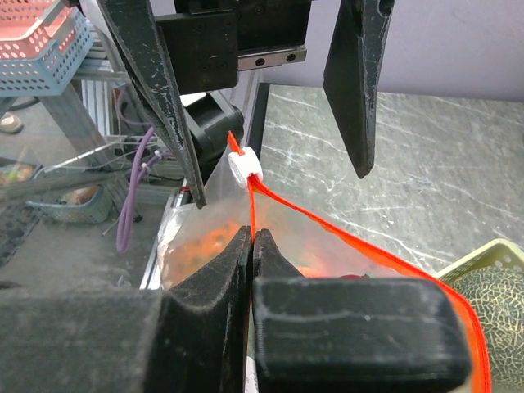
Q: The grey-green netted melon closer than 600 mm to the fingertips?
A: Yes.
